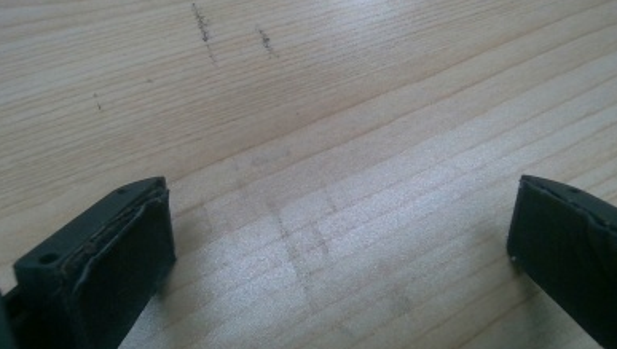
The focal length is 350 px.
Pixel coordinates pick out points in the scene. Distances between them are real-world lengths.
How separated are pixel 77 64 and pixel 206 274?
0.096 metres

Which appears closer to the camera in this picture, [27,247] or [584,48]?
[27,247]

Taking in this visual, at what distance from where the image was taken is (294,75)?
124mm

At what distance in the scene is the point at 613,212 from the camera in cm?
6.2

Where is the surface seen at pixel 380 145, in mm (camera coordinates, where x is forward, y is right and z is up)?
(112, 23, 9)

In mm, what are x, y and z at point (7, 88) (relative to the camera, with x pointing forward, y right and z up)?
(122, -109, 31)

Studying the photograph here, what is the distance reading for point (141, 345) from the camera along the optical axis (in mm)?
87

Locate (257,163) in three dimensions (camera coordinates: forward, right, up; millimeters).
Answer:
(109, -16, 4)

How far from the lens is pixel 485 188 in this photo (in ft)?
0.347

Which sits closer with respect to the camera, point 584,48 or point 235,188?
point 235,188

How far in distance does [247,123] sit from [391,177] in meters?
0.050

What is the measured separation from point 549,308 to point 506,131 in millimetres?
55

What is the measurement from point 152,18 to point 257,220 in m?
0.097

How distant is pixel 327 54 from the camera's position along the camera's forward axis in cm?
12.8

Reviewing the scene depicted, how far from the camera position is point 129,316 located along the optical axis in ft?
0.223

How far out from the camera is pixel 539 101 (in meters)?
0.120

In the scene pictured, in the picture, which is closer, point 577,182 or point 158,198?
point 158,198

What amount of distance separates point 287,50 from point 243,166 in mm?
51

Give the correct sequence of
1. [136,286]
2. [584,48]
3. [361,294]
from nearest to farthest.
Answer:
1. [136,286]
2. [361,294]
3. [584,48]

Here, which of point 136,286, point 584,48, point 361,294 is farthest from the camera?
point 584,48

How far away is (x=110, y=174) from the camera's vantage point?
10.7cm

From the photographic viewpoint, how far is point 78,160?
0.359ft

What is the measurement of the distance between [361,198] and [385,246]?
0.015m
